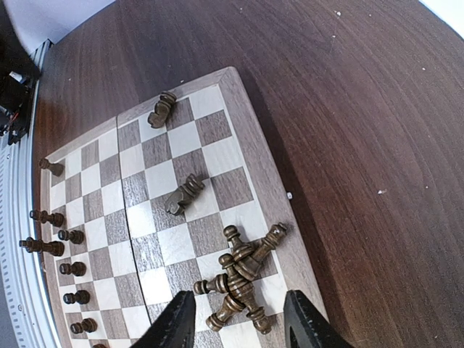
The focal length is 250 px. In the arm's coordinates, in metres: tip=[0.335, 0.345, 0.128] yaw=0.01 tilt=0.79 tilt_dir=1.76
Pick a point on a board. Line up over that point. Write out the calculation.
Board: pixel (143, 254)
Going straight down, the gripper lands at: (261, 284)
Offset right in the image ≈ -0.102 m
Offset up in the image ≈ 0.022 m
Image right, in the arm's axes = (cos(yaw), sin(yaw)) = (cos(0.01), sin(0.01)) = (1.000, 0.010)
Image up, in the arm's axes = (-sin(yaw), cos(yaw)) = (-0.010, 1.000)
Move = offset right * image right + offset up * image up = -0.102 * (1.000, 0.010) + 0.022 * (-0.010, 1.000) = (-0.102, 0.021) m
New position = tip + move = (0.335, 0.345) + (-0.102, 0.021) = (0.233, 0.366) m
Length of the move = sqrt((-0.102)^2 + 0.021^2) = 0.104 m
Lined up before the move (within 0.02 m)? 0.104 >= 0.02, so no
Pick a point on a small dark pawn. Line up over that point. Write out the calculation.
Small dark pawn: pixel (77, 268)
Going straight down, the gripper lands at: (261, 284)
Offset right in the image ≈ -0.179 m
Offset up in the image ≈ 0.001 m
Image right, in the arm's axes = (cos(yaw), sin(yaw)) = (cos(0.01), sin(0.01)) = (1.000, 0.010)
Image up, in the arm's axes = (-sin(yaw), cos(yaw)) = (-0.010, 1.000)
Move = offset right * image right + offset up * image up = -0.179 * (1.000, 0.010) + 0.001 * (-0.010, 1.000) = (-0.179, -0.001) m
New position = tip + move = (0.335, 0.345) + (-0.179, -0.001) = (0.156, 0.344) m
Length of the move = sqrt((-0.179)^2 + (-0.001)^2) = 0.179 m
Lined up before the move (within 0.02 m)? 0.179 >= 0.02, so no
